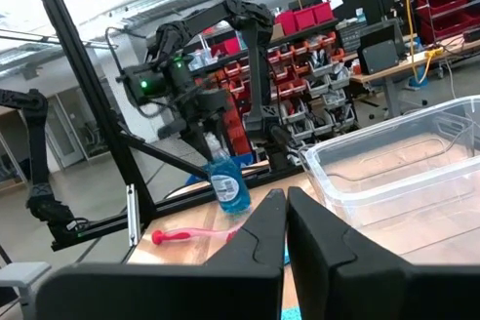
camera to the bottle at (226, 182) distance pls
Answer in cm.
64.2 cm

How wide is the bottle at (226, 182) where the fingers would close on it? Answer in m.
0.060 m

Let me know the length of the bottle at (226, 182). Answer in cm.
17.7 cm

